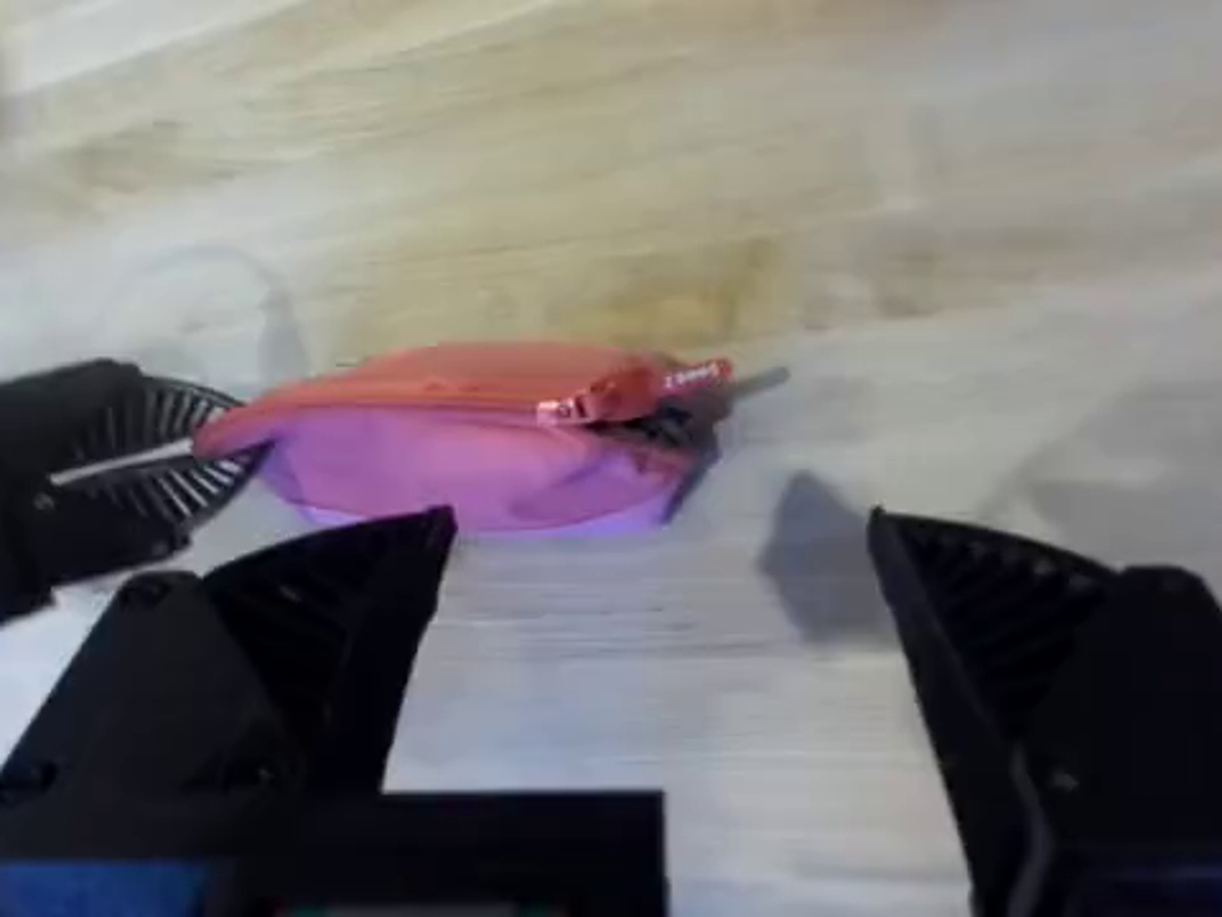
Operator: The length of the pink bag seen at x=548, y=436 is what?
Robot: 8.7 in
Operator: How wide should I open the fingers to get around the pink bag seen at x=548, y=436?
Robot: 3.1 in
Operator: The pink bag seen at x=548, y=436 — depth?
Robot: 13.9 in
